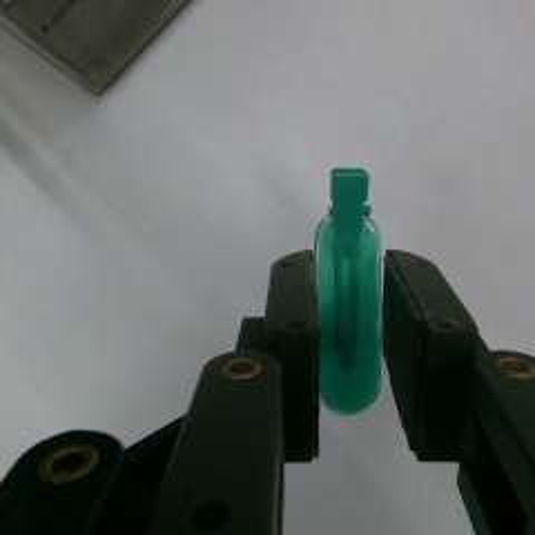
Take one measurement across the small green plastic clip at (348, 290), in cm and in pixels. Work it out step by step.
Real size ~ 4.8 cm
Opposite edges: (348, 170), (348, 413)
Size in pixels = 413 - 170 = 243 px
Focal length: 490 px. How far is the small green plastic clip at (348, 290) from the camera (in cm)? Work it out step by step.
Distance = focal length * real size / size in pixels = 490 * 4.8 / 243 = 9.7 cm
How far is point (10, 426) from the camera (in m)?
0.154
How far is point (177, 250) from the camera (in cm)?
15.1
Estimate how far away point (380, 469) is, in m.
0.144
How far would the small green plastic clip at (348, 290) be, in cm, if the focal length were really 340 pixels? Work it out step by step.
Distance = focal length * real size / size in pixels = 340 * 4.8 / 243 = 6.7 cm
